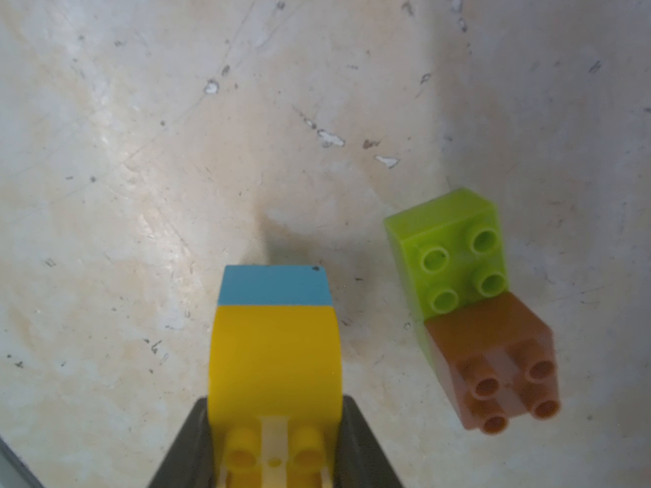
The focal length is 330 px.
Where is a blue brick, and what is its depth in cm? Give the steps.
Position in the image: (274, 288)
Edges: (221, 285), (328, 286)
Span in the image = sqrt((328 - 221)**2 + (286 - 285)**2) = 107 px
Actual span ~ 3.2 cm
Depth = focal length * actual span / span in the image = 330 * 3.2 / 107 = 9.9 cm
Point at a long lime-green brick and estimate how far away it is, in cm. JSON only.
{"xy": [452, 249], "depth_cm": 11.2}
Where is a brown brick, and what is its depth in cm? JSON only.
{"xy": [493, 362], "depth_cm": 10.6}
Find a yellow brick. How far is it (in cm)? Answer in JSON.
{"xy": [274, 351], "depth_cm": 8.3}
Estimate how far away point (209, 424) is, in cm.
8.0
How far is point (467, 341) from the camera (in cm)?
10.9
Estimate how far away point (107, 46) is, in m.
0.11
